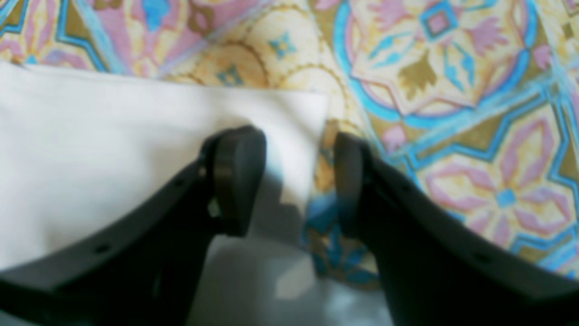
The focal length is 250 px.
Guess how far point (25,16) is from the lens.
That's 117 mm.
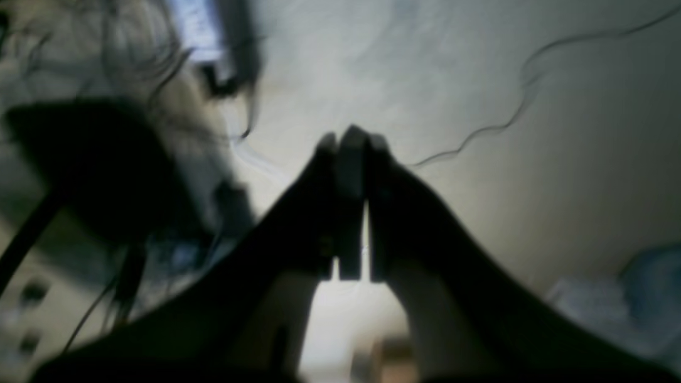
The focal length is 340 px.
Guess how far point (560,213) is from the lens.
That's 316 mm.
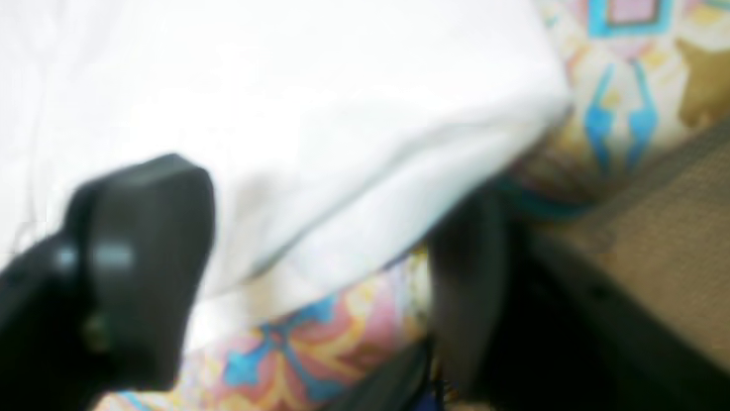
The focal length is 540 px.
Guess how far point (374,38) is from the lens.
That's 111 mm.
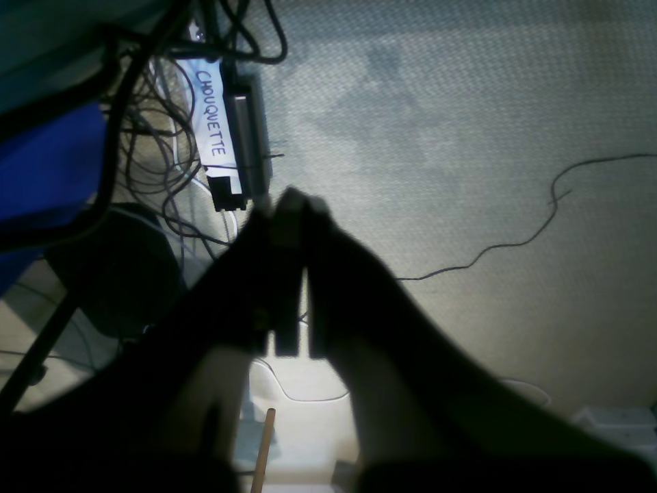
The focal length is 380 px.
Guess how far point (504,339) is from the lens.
That's 1015 mm.
